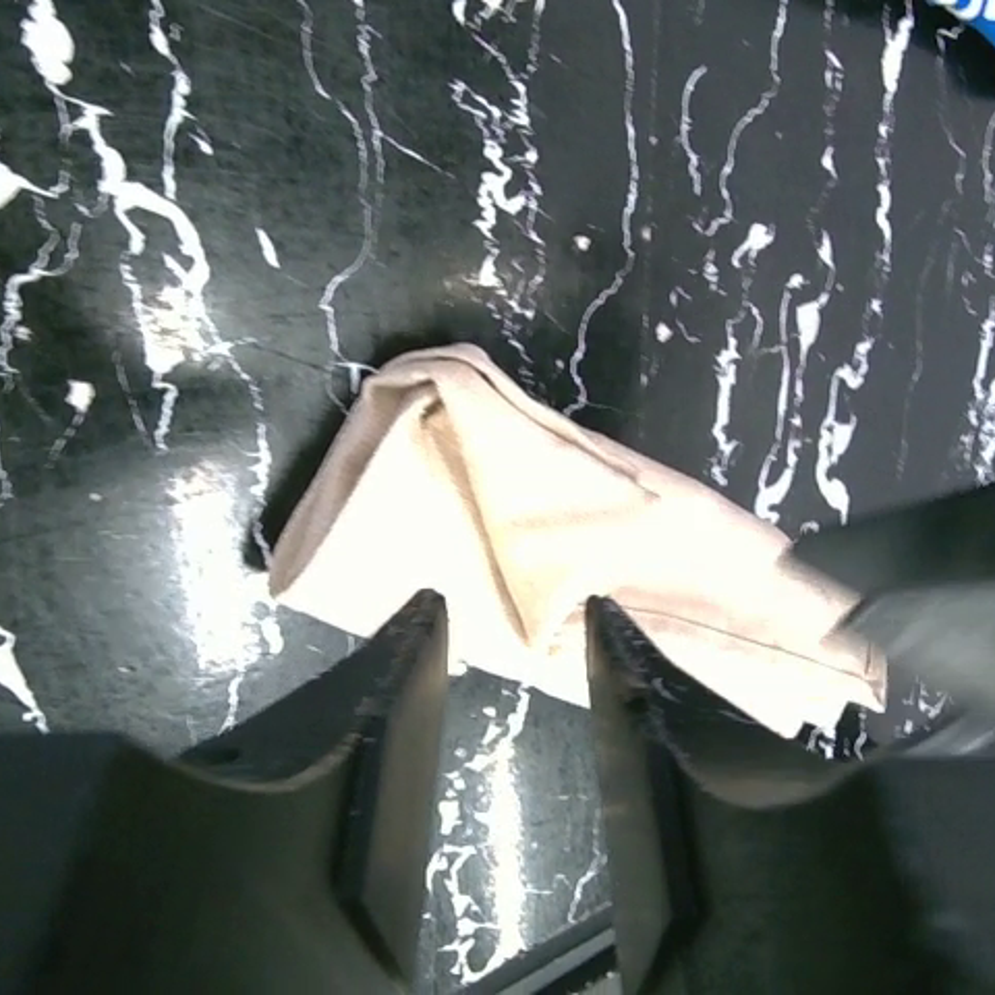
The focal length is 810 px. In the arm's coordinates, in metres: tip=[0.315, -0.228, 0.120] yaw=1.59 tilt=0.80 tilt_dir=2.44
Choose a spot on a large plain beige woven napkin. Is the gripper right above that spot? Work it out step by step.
Large plain beige woven napkin: at (457, 488)
Where the gripper would land: (336, 493)
Gap right in the image ≈ 0.037 m
Gap up in the image ≈ -0.004 m
Image right, in the arm's axes = (cos(yaw), sin(yaw)) = (cos(1.59), sin(1.59)) = (-0.019, 1.000)
Image up, in the arm's axes = (-sin(yaw), cos(yaw)) = (-1.000, -0.019)
Move = gap right × image right + gap up × image up = 0.037 × (-0.019, 1.000) + (-0.004) × (-1.000, -0.019) = (0.003, 0.037) m
New position = tip + move = (0.315, -0.228) + (0.003, 0.037) = (0.318, -0.191) m
Length of the move = √(0.003² + 0.037²) = 0.037 m
Lined up (within 0.02 m)? 0.037 ≥ 0.02, so no
